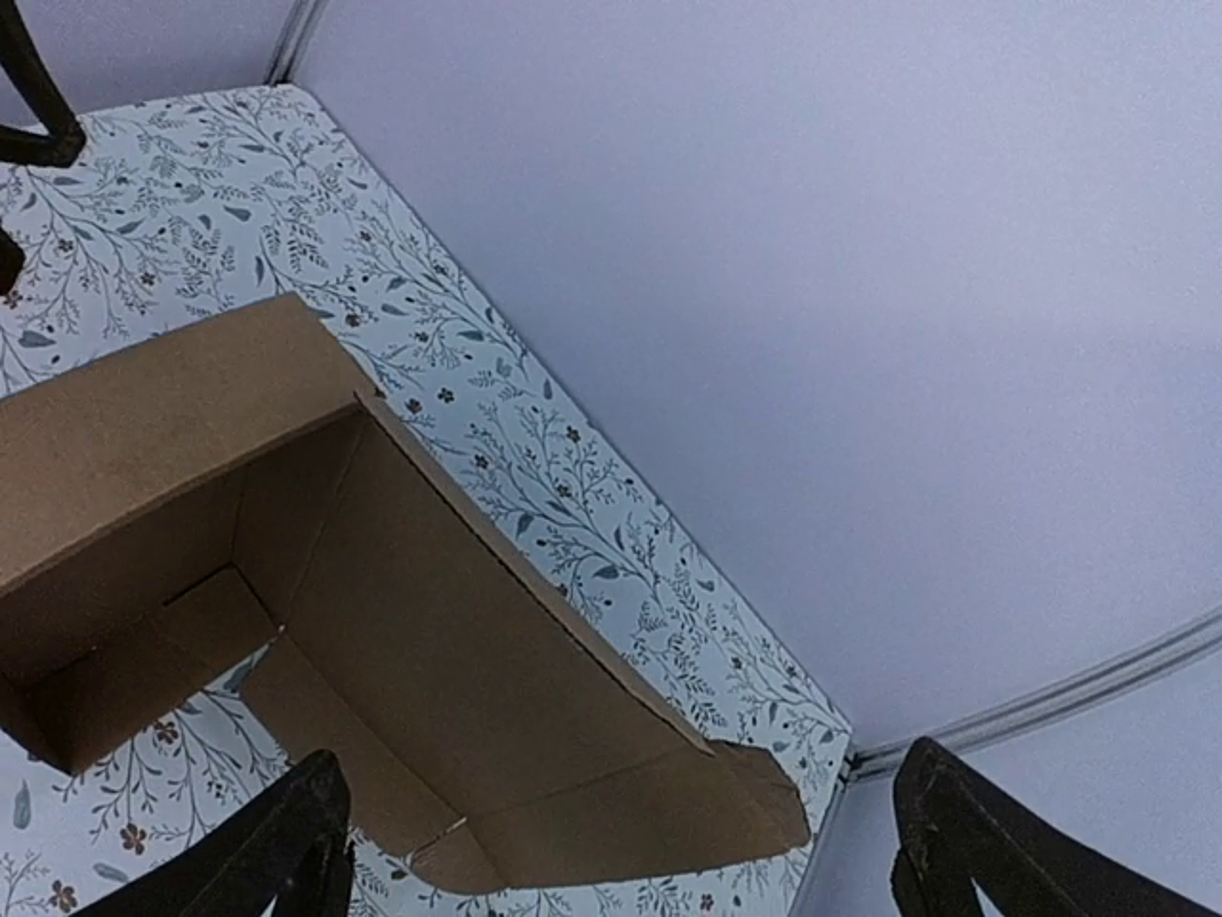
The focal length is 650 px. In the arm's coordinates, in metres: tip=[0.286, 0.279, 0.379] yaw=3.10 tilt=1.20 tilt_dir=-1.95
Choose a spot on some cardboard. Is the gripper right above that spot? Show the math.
Cardboard: at (256, 505)
Spot straight below the gripper: (246, 817)
Gap right in the picture ≈ -0.045 m
Gap up in the picture ≈ 0.165 m
Picture right, in the arm's axes = (cos(yaw), sin(yaw)) = (cos(3.10), sin(3.10)) = (-0.999, 0.042)
Picture up, in the arm's axes = (-sin(yaw), cos(yaw)) = (-0.042, -0.999)
Move = gap right × picture right + gap up × picture up = -0.045 × (-0.999, 0.042) + 0.165 × (-0.042, -0.999) = (0.038, -0.167) m
Target = tip + move = (0.286, 0.279) + (0.038, -0.167) = (0.324, 0.112) m
Distance to move = √(0.038² + (-0.167)²) = 0.171 m
Lined up (within 0.02 m)? 0.171 ≥ 0.02, so no
